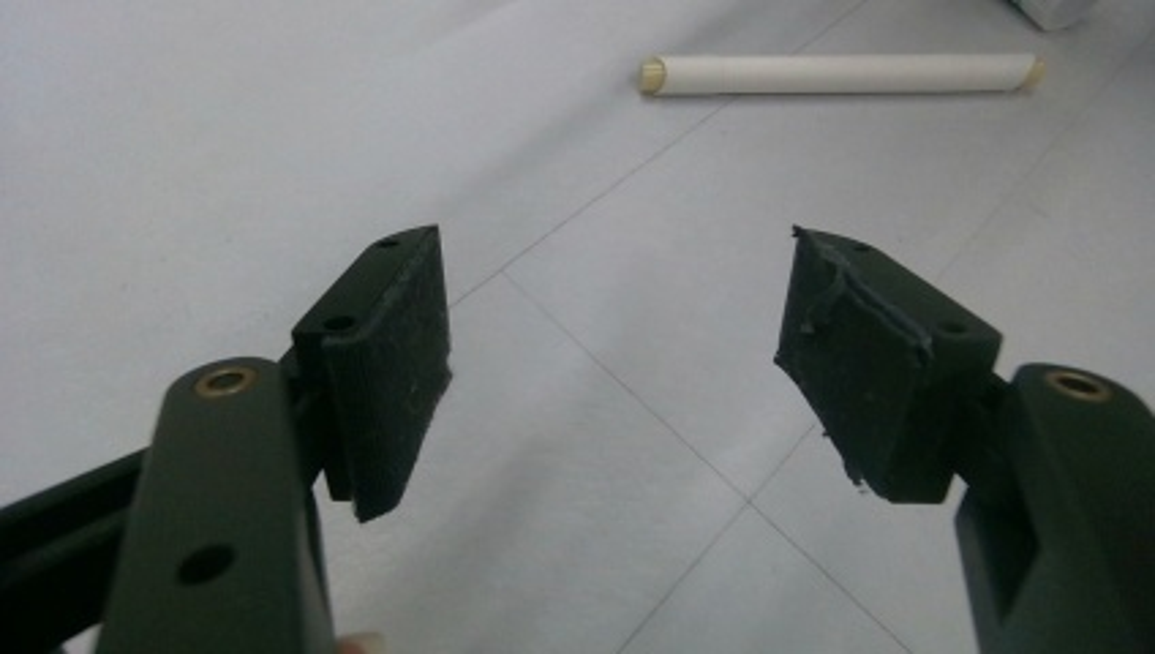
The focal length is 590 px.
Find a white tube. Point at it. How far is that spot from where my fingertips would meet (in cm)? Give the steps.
Where the fingertips would meet: at (603, 301), depth ~ 10.8 cm
White tube: at (881, 74), depth ~ 20.8 cm
Forward = object depth - fingertip depth = 20.8 - 10.8 = 10.0 cm
Right of the fingertips ~ 10.3 cm
Down from the fingertips ~ -8.5 cm
Straight-line distance = sqrt(forward**2 + right**2 + down**2) = sqrt(10.0**2 + 10.3**2 + (-8.5)**2) = 16.7 cm
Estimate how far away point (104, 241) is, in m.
0.17
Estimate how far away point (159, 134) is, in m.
0.20
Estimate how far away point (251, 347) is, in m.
0.16
